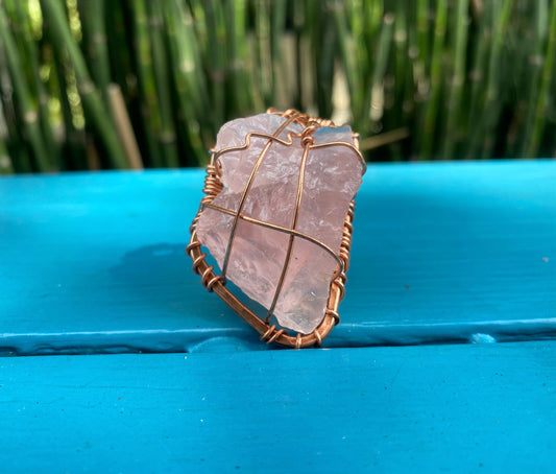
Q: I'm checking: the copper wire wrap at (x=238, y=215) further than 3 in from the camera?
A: yes
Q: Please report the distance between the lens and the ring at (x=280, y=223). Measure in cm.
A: Around 15.6 cm.
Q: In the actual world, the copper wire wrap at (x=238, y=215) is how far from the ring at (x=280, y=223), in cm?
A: 0.9 cm or so.
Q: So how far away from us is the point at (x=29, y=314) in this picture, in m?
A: The camera is 0.165 m from the point at (x=29, y=314).
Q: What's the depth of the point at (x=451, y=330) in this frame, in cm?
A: I'd say 15.7 cm.
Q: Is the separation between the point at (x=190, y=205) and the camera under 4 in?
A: no
